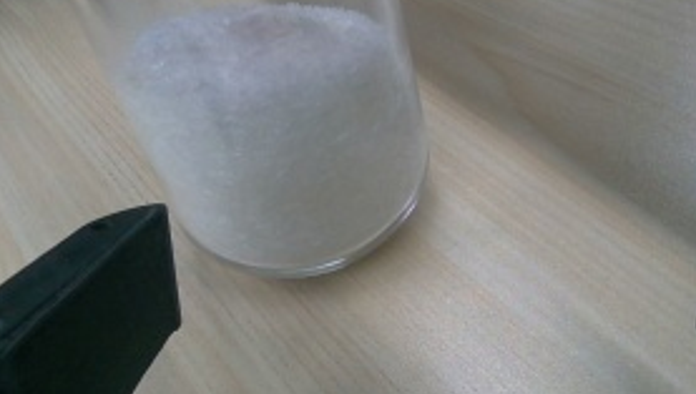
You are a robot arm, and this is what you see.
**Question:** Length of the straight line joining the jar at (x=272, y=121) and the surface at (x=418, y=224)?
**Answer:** 5.9 cm

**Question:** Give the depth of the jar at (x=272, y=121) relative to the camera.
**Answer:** 9.1 cm

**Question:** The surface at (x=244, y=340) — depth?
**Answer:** 12.4 cm

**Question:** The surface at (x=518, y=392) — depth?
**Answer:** 10.7 cm

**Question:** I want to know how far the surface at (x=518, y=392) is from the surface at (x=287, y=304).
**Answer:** 5.4 cm

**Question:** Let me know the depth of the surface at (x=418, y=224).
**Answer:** 13.8 cm

